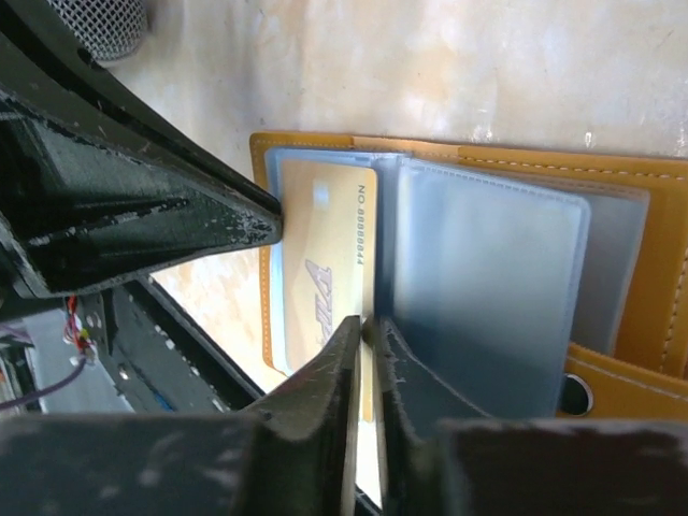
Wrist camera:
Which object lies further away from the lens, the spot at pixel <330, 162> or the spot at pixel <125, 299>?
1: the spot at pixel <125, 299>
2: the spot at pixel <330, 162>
1
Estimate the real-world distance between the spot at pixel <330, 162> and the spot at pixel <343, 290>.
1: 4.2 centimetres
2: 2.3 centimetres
1
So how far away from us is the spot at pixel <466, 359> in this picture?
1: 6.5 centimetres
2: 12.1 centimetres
2
